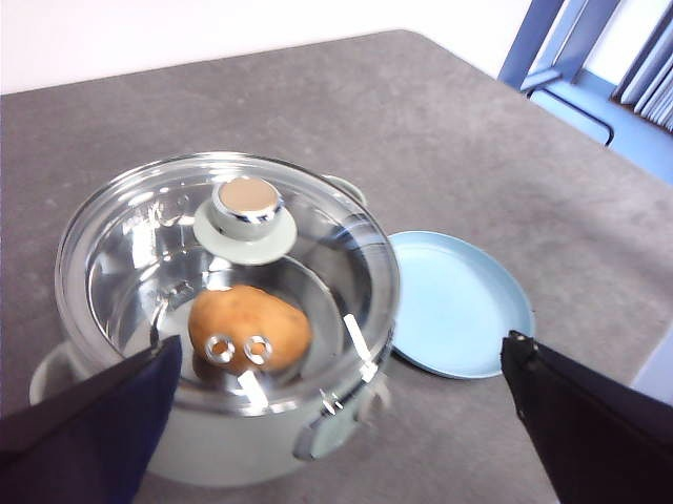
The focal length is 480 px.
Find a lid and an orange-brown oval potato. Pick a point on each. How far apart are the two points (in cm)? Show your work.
Lid: pixel (118, 259), depth: about 37.4 cm
Orange-brown oval potato: pixel (242, 312), depth: about 34.7 cm
Difference in the image plane: about 10.9 cm
Depth difference = 37.4 - 34.7 = 2.7 cm
Total distance = sqrt(difference in the image plane^2 + depth difference^2) = sqrt(10.9^2 + 2.7^2) = 11.2 cm
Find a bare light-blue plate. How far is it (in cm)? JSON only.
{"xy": [461, 301], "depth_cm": 55.3}
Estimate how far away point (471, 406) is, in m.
0.467
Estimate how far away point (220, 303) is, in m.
0.355
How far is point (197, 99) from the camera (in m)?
0.743
